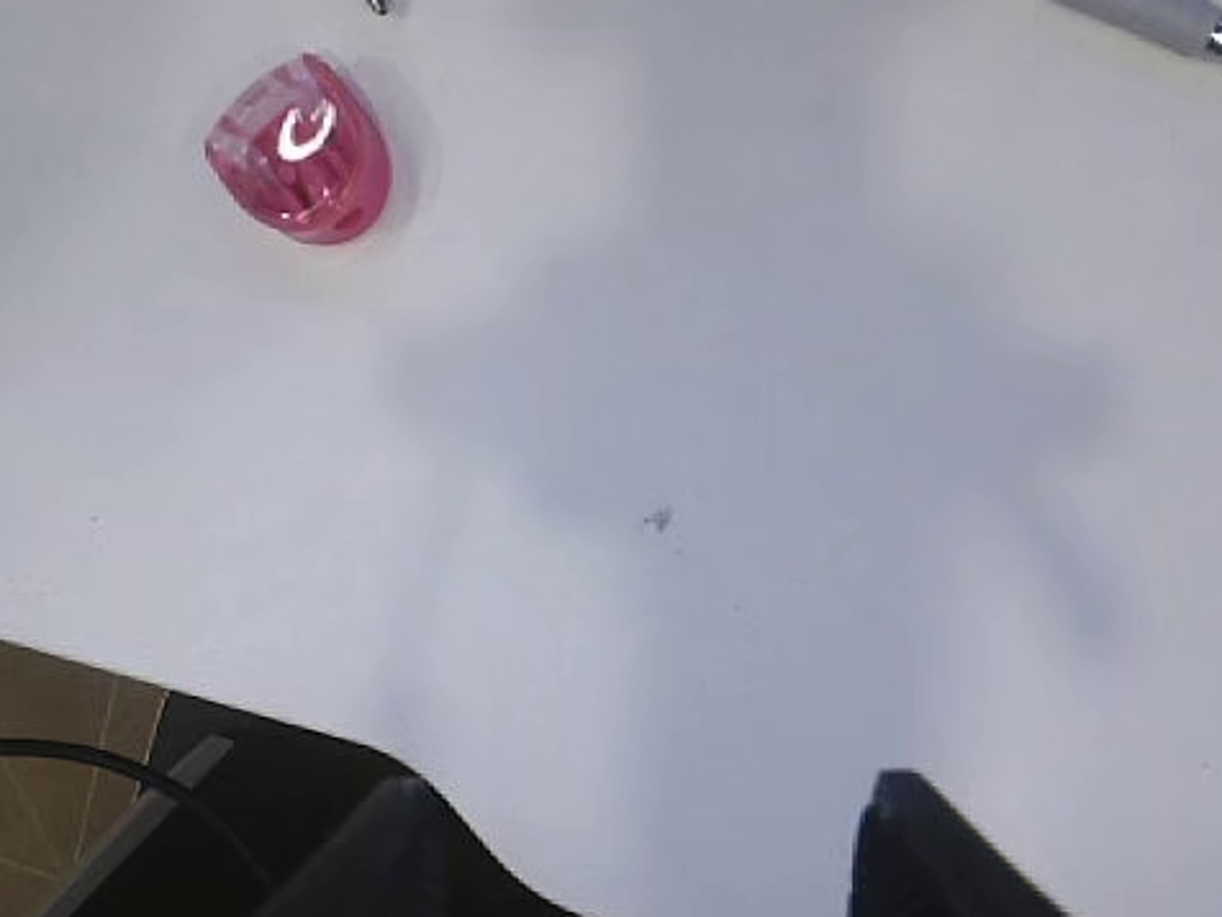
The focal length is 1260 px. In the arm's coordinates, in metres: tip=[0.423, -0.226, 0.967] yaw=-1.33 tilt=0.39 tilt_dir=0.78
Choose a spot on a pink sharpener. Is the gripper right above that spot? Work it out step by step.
Pink sharpener: at (304, 147)
Spot straight below the gripper: (781, 580)
Error right in the image ≈ -0.111 m
Error up in the image ≈ 0.101 m
Image right, in the arm's axes = (cos(yaw), sin(yaw)) = (cos(-1.33), sin(-1.33)) = (0.238, -0.971)
Image up, in the arm's axes = (-sin(yaw), cos(yaw)) = (0.971, 0.238)
Move = error right · image right + error up · image up = -0.111 · (0.238, -0.971) + 0.101 · (0.971, 0.238) = (0.072, 0.132) m
Goal = tip + move = (0.423, -0.226) + (0.072, 0.132) = (0.495, -0.094) m
Distance to move = √(0.072² + 0.132²) = 0.150 m
Lined up (within 0.02 m)? 0.150 ≥ 0.02, so no
